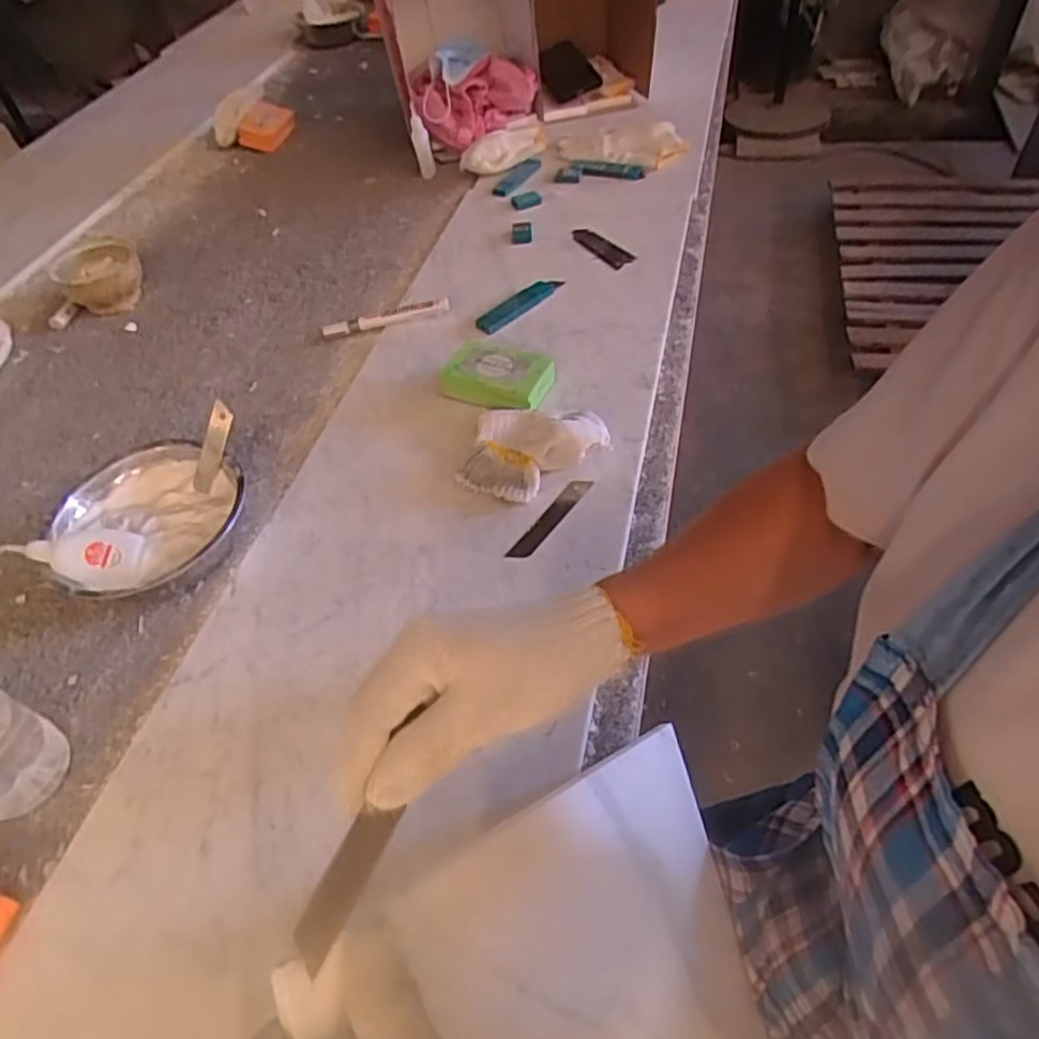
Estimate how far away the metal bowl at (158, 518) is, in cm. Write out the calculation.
Opposite edges: (52, 568), (242, 473)
True size: about 17.7 cm
Size in the image = sqrt((242 - 52)^2 + (568 - 473)^2) = 212 px
Focal length: about 710 px
Distance from the camera = focal length * true size / size in the image = 710 * 17.7 / 212 = 59.3 cm
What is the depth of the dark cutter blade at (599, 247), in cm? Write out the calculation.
Opposite edges: (572, 231), (627, 264)
True size: about 7.7 cm
Size in the image = sqrt((627 - 572)^2 + (264 - 231)^2) = 64 px
Distance from the camera = focal length * true size / size in the image = 710 * 7.7 / 64 = 85.4 cm
